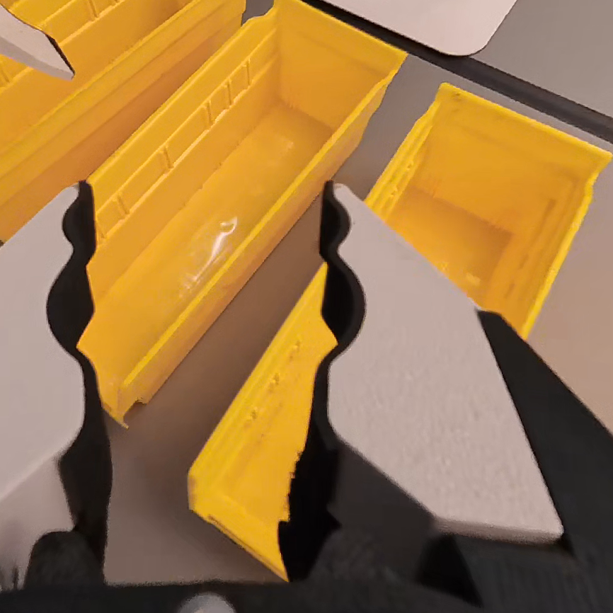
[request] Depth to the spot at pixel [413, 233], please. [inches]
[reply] 17.4
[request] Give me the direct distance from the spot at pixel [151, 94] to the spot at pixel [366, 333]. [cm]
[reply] 38.9
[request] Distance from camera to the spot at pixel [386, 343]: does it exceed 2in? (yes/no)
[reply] Yes.
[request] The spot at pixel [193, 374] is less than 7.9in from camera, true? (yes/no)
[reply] No.
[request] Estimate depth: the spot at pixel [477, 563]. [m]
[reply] 0.066
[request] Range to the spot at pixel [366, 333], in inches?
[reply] 3.6
